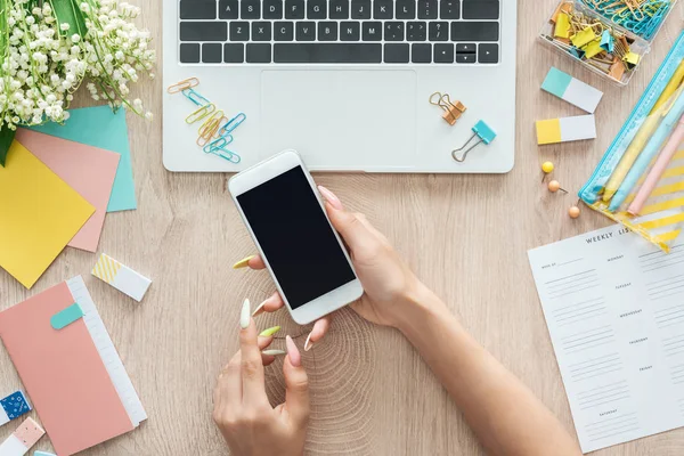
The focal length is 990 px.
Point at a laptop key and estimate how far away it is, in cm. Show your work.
Location: (327, 53)
Opposite edges: (274, 53), (381, 53)
Apparent size = 381 - 274 = 107 px
Real size ≈ 9.1 cm
Depth = focal length × real size / apparent size = 990 × 9.1 / 107 = 84.2 cm
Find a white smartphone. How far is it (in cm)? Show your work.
Location: (294, 237)
Opposite edges: (260, 164), (331, 310)
Apparent size = √((331 - 260)² + (310 - 164)²) = 162 px
Real size ≈ 13.6 cm
Depth = focal length × real size / apparent size = 990 × 13.6 / 162 = 83.1 cm
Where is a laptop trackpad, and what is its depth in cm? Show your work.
Location: (341, 117)
Opposite edges: (261, 110), (415, 125)
Apparent size = √((415 - 261)² + (125 - 110)²) = 155 px
Real size ≈ 13.2 cm
Depth = focal length × real size / apparent size = 990 × 13.2 / 155 = 84.3 cm
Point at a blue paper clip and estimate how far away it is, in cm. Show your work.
Location: (479, 133)
Opposite edges: (454, 159), (489, 127)
Apparent size = √((489 - 454)² + (159 - 127)²) = 47 px
Real size ≈ 4.0 cm
Depth = focal length × real size / apparent size = 990 × 4.0 / 47 = 84.3 cm
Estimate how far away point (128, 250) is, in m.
0.875
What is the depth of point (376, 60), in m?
0.844
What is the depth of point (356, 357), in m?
0.873
